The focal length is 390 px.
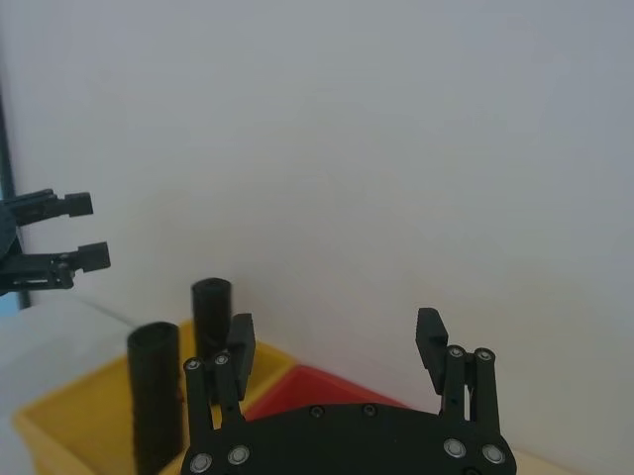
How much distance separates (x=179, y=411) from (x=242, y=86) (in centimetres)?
34.4

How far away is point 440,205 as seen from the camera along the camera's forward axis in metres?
0.36

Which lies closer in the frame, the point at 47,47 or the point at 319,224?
the point at 319,224

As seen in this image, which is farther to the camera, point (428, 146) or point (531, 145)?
point (428, 146)

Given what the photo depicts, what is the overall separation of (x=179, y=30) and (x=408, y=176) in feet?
1.06

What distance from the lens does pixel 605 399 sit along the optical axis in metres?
0.32

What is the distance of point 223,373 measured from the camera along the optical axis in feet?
0.46

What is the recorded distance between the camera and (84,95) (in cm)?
57.6

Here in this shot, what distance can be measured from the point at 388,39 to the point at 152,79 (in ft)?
1.04

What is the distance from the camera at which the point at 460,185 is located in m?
0.35

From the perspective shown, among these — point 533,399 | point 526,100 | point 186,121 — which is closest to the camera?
point 526,100

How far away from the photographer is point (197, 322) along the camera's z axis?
444 millimetres

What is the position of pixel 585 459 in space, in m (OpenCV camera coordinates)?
(0.235, 0.192, 0.335)

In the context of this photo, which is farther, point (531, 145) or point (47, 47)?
point (47, 47)

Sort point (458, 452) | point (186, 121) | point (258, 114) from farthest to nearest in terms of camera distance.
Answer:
point (186, 121) > point (258, 114) > point (458, 452)

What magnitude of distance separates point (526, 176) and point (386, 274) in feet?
0.51

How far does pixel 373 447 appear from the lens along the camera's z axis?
100 mm

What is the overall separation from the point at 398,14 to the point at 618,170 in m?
0.22

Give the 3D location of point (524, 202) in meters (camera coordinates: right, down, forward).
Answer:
(0.177, -0.030, 0.326)

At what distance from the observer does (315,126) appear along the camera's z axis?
15.86 inches

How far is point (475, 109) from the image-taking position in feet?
1.07

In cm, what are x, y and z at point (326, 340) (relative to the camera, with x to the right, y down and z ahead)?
(1.4, 12.2, 46.0)

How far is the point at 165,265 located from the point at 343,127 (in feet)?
1.13
